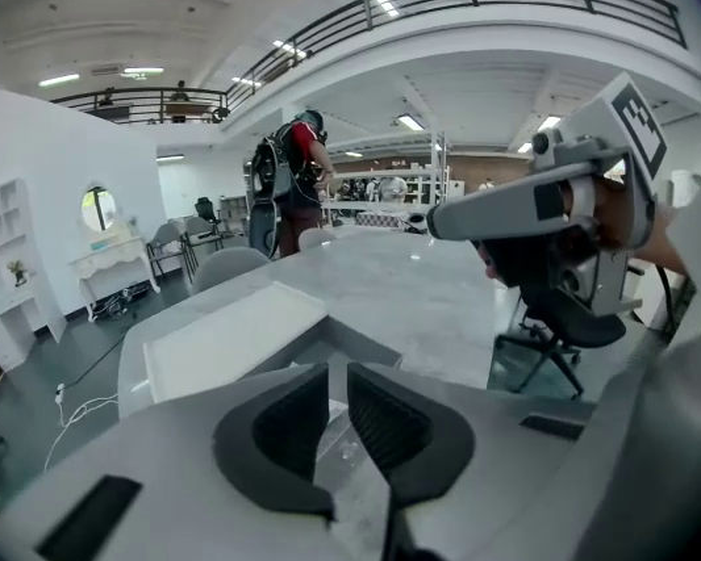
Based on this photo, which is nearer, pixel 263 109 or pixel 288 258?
pixel 288 258

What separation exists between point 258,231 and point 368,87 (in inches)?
118.49

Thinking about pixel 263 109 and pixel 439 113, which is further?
pixel 439 113

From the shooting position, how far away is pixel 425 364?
0.921 ft

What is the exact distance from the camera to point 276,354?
23.1 centimetres

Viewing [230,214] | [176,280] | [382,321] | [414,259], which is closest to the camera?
[382,321]

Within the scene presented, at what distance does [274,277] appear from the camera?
57.7 cm

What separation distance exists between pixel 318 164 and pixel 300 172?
14.3 centimetres

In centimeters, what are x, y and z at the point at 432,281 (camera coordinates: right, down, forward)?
(22.1, 0.5, 52.1)

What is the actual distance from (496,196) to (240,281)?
2.063 ft

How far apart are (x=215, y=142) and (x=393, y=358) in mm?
5497

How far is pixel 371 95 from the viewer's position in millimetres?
2573

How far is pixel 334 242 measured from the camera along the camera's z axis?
91.2cm

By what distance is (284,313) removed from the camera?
11.30 inches

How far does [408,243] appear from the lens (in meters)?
0.851

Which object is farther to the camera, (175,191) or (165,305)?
(175,191)

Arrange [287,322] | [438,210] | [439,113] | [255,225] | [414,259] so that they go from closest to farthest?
1. [438,210]
2. [287,322]
3. [414,259]
4. [255,225]
5. [439,113]

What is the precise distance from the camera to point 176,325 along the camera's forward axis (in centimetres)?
35.5

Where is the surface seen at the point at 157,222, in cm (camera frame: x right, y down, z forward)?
(-269.2, -77.7, 199.8)

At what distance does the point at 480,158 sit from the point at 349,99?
478.7cm

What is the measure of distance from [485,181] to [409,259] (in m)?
6.845

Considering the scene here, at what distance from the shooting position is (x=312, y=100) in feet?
7.299

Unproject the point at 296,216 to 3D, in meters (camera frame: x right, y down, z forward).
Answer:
(-0.382, -0.458, 1.333)
